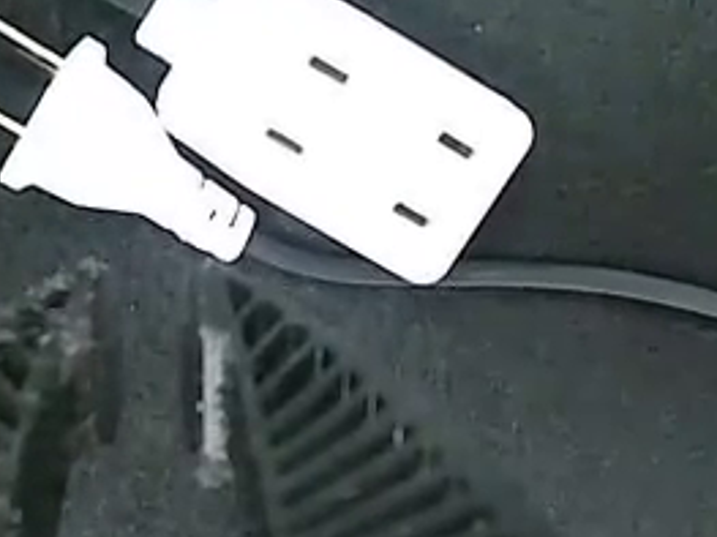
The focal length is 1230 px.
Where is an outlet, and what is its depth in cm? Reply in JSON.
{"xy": [377, 145], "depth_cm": 17.6}
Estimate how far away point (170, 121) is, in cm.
18.0
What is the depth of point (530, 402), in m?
0.200
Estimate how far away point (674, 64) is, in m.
0.191
